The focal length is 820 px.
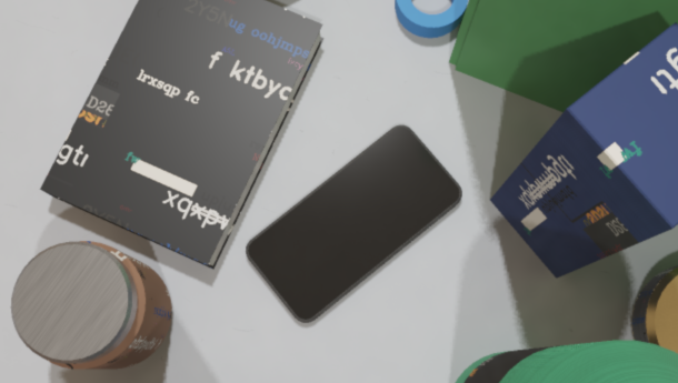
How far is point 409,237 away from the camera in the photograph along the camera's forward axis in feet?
1.835

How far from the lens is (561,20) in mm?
465

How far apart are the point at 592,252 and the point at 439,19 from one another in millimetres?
207

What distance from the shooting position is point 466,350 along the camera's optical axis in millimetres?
551

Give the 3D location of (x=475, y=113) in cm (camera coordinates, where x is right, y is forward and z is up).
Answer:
(9.6, 58.6, 5.5)

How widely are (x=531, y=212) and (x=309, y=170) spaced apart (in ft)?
0.518

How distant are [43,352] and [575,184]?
11.89 inches

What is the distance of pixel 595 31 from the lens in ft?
1.513

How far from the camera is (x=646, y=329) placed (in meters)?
0.523

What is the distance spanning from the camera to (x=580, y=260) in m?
0.492

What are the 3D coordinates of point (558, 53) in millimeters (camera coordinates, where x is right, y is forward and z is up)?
(133, 504, 84)

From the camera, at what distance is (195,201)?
1.801 feet

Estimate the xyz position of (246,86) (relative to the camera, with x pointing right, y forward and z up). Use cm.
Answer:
(-6.4, 56.5, 7.2)

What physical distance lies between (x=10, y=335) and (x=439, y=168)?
1.034 ft

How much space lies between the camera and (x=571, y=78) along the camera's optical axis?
52.8 centimetres

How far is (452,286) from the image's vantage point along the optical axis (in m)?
0.560
